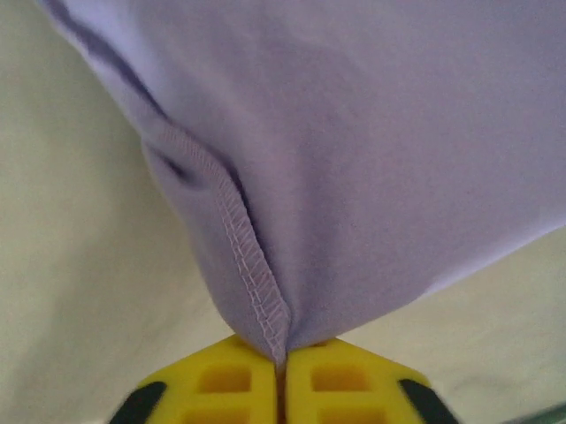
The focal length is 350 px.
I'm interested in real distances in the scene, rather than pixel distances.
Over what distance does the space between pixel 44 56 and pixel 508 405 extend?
511 millimetres

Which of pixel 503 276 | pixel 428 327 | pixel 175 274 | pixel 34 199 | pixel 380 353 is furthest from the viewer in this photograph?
pixel 503 276

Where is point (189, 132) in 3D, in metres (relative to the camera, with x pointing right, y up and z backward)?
(-0.035, 0.032, -0.138)

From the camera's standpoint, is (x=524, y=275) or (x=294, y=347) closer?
(x=294, y=347)

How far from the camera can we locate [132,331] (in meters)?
0.208

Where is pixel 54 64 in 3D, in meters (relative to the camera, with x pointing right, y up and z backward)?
(-0.133, 0.089, -0.205)

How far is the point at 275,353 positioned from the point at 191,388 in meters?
0.019

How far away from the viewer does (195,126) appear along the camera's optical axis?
138 mm

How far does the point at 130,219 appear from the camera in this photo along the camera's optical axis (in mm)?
215

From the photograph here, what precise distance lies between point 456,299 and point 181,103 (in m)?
0.328

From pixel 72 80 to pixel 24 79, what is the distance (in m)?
0.024

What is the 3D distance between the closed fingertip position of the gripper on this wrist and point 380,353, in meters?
0.235

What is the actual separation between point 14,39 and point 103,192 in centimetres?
9.9

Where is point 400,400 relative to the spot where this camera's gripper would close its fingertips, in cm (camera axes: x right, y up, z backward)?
(2.0, 0.4, 3.5)

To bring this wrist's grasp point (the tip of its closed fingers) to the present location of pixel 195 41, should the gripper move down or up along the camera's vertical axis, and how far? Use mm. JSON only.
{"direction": "up", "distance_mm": 109}

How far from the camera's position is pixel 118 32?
143mm

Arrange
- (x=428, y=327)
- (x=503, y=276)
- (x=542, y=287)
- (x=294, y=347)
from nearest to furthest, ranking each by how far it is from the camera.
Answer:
(x=294, y=347) → (x=428, y=327) → (x=503, y=276) → (x=542, y=287)

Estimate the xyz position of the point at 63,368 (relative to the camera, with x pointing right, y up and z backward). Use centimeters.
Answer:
(-11.9, -8.6, -19.0)

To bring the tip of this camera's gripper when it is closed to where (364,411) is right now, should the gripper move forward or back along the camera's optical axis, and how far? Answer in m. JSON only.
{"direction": "back", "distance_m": 0.034}

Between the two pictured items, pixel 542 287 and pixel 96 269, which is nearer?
pixel 96 269

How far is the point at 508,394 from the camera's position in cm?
36.7

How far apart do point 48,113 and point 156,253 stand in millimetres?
103

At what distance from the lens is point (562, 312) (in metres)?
0.436

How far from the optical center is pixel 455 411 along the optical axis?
327 millimetres

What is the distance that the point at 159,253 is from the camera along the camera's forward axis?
22.1 cm

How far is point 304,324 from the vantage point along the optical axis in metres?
0.089
